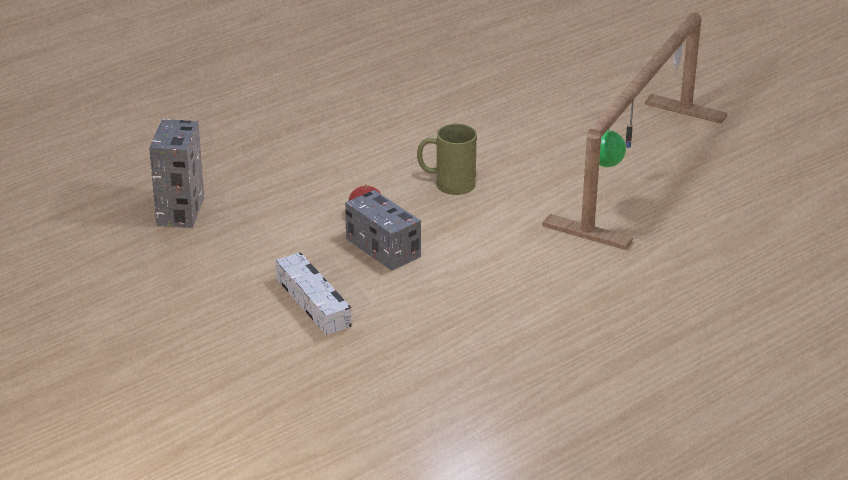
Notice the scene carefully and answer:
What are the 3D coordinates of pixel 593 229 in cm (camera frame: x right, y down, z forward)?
(29.8, -1.8, 313.9)

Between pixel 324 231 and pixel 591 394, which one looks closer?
pixel 591 394

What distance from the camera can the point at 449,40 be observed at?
12.321 feet

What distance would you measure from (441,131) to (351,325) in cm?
49.1

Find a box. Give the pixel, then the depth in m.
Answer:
(383, 230), 3.029 m

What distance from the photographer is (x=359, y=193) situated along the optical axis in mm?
3155

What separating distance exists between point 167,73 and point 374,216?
0.780 m

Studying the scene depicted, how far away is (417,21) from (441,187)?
678mm

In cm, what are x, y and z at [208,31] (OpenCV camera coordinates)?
(-45.7, -44.2, 378.2)

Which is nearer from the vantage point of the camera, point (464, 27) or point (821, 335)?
point (821, 335)

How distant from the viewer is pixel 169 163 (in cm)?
308.9

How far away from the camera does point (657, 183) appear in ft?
10.809

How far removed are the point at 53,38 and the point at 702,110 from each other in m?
1.360

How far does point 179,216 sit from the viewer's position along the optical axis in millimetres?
3150

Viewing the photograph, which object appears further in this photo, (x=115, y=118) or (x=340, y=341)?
(x=115, y=118)

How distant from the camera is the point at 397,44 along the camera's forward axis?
3739 millimetres

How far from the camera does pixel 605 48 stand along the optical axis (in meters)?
3.731

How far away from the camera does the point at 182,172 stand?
3097mm
